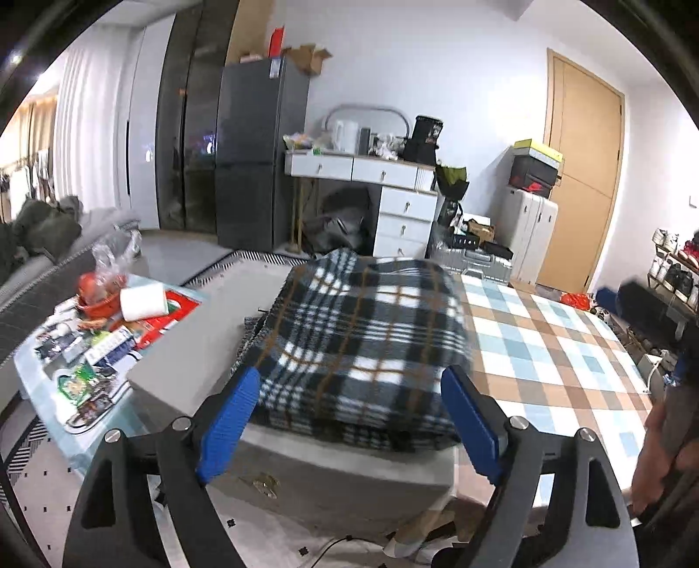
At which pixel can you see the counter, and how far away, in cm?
(545, 349), 26.3 cm

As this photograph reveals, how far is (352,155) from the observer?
0.831m

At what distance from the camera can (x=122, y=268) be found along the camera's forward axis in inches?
11.13

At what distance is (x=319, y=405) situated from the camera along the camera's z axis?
11.5cm

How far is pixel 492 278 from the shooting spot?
743 mm

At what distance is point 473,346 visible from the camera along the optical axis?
0.864ft

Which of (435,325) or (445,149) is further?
(445,149)

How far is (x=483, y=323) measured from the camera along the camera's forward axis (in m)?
0.303

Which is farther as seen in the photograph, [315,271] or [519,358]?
[519,358]

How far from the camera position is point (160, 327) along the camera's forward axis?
28.5cm

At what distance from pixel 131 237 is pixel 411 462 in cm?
45.0

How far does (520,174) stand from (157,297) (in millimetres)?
1124

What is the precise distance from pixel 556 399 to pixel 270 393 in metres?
0.260

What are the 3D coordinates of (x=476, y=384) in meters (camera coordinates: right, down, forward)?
(0.113, 0.077, 0.214)

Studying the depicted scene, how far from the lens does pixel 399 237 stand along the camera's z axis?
3.031 ft

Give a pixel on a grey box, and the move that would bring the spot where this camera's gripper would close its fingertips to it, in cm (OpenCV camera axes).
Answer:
(196, 349), offset (-11.7, 0.4, 4.8)

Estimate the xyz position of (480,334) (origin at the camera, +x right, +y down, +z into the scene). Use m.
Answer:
(0.150, 0.041, 0.283)

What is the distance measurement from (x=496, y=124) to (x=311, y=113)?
0.801 metres

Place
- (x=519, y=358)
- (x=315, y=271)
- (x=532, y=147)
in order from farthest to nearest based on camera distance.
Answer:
(x=532, y=147) → (x=519, y=358) → (x=315, y=271)
